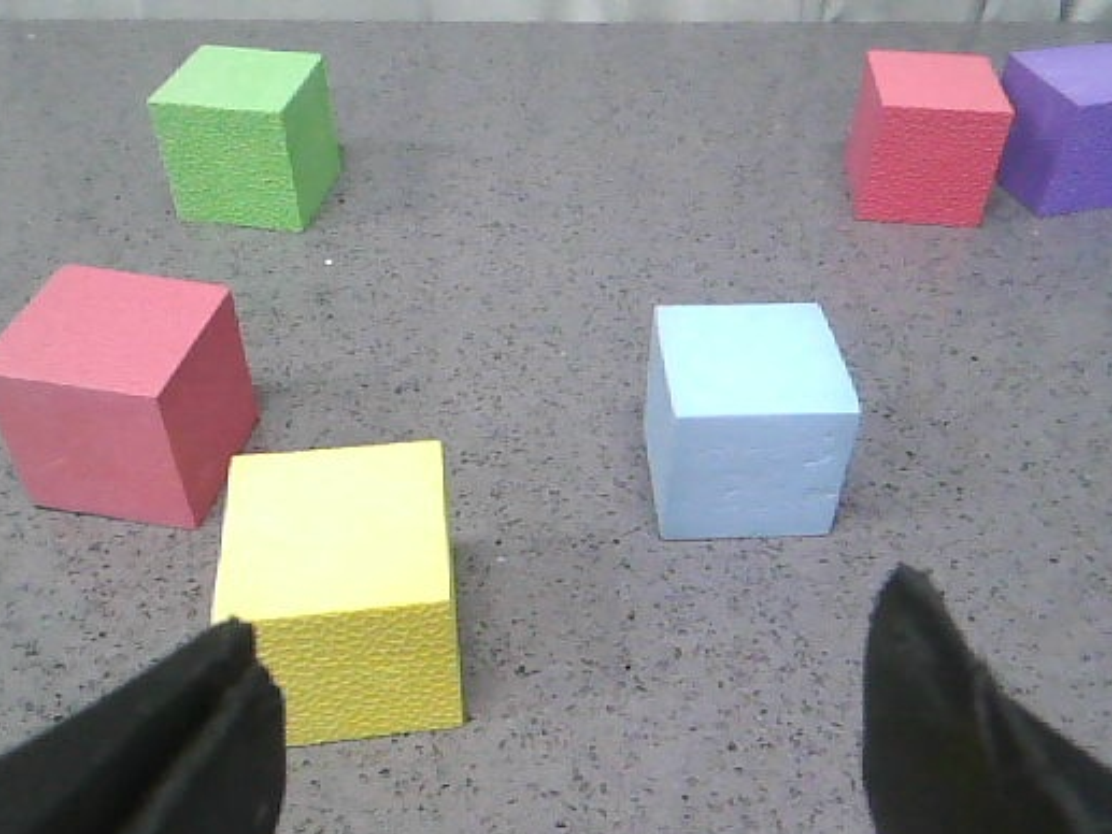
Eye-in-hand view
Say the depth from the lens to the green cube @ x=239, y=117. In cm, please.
46.5 centimetres, roughly.
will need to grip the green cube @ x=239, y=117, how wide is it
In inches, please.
Something like 3.4 inches.
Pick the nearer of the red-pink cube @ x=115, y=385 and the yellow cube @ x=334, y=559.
Looks like the yellow cube.
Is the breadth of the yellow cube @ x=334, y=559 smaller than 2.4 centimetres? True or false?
false
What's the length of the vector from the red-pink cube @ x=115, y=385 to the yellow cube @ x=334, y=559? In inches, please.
That's roughly 4.1 inches.
